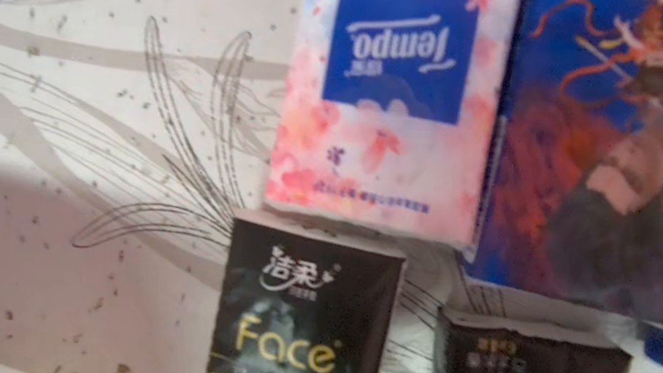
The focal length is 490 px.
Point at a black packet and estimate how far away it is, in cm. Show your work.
Location: (307, 298)
Endpoints: (213, 334), (377, 371)
Apparent size = sqrt((377 - 213)^2 + (371 - 334)^2) = 168 px
True size ≈ 4.4 cm
Depth = focal length * true size / apparent size = 490 * 4.4 / 168 = 12.8 cm
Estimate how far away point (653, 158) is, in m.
0.109
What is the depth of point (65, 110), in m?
0.159
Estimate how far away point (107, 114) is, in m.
0.157
